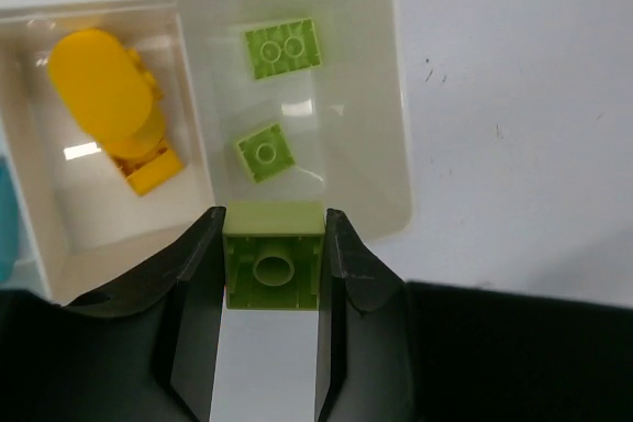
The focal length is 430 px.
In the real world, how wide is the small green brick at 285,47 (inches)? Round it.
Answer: 1in
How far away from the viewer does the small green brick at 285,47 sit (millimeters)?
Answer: 271mm
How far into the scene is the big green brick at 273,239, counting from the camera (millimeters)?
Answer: 127mm
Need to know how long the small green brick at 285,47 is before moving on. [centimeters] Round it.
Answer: 4cm
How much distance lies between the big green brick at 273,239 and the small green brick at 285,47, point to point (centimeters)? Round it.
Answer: 17cm
